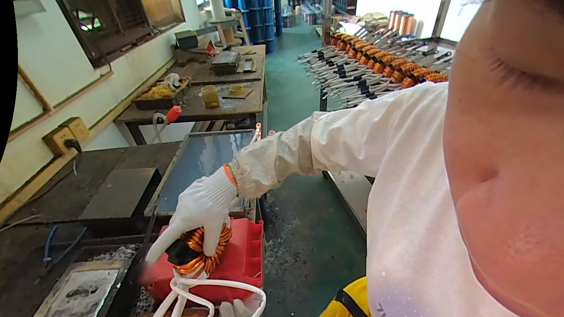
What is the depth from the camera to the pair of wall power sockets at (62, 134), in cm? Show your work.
Opposite edges: (49, 149), (85, 123)
Physical size parallel to the image plane: about 19.1 cm
Size in pixels = sqrt((85 - 49)^2 + (149 - 123)^2) = 44 px
Focal length: about 240 px
Distance = focal length * physical size / size in pixels = 240 * 19.1 / 44 = 104.2 cm
